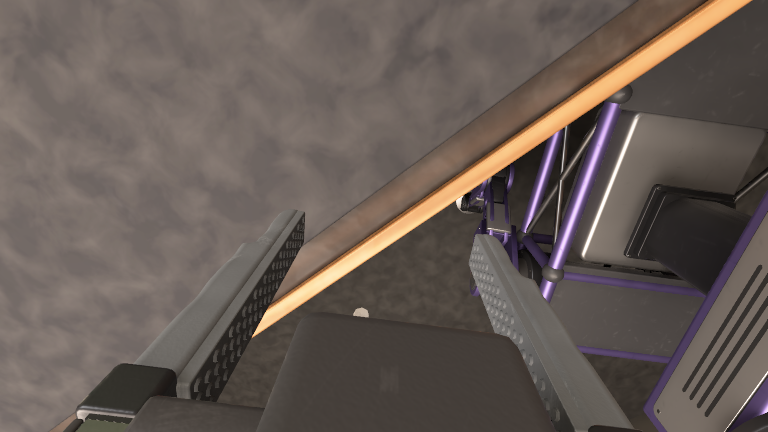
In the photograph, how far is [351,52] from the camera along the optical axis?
12.03 inches

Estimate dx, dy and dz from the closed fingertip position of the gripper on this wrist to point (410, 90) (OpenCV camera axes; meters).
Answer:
(0.022, -0.124, 0.147)

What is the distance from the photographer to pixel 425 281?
123.8 cm

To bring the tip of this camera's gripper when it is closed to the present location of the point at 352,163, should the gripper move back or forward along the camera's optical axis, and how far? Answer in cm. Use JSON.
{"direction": "forward", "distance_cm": 17.5}

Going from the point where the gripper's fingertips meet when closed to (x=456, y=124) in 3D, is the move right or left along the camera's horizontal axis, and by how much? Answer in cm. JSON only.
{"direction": "right", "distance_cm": 6.6}

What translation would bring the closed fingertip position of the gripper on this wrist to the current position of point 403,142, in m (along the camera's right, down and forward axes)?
(0.016, -0.081, 0.165)

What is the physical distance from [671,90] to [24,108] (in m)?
0.746

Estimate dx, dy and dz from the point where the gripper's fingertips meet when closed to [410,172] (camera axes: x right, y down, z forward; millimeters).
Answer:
(25, -55, 184)

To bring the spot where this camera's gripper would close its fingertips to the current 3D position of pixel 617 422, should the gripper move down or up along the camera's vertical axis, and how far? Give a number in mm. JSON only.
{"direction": "down", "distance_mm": 35}

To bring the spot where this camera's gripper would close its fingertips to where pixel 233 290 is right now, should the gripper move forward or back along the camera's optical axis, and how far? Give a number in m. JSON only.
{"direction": "back", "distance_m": 0.067}

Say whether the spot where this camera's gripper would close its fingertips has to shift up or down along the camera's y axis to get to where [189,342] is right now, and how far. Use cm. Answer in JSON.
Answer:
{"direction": "down", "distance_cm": 1.9}

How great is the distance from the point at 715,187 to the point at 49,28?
860 mm

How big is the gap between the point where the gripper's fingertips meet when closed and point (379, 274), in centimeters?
108.4

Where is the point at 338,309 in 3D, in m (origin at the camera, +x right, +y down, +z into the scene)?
(-0.169, 0.348, 1.296)

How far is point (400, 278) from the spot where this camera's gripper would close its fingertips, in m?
1.091

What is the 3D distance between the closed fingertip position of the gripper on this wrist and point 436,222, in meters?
0.998

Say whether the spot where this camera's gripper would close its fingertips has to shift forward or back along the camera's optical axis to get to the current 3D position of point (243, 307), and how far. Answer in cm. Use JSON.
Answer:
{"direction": "back", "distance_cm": 7.1}

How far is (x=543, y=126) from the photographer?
324 mm

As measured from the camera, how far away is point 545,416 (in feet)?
0.125

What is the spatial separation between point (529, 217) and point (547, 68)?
1.421 ft
